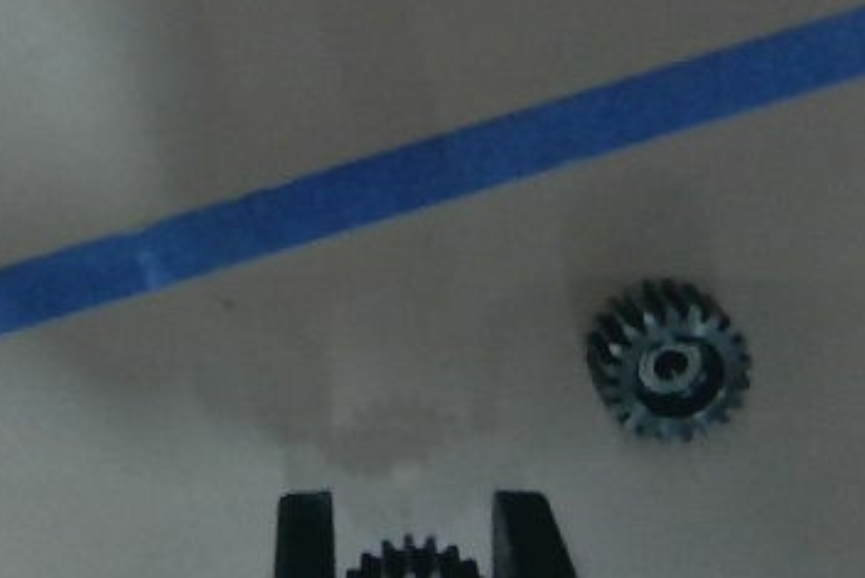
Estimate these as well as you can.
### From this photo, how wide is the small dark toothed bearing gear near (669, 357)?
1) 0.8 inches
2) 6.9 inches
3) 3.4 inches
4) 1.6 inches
1

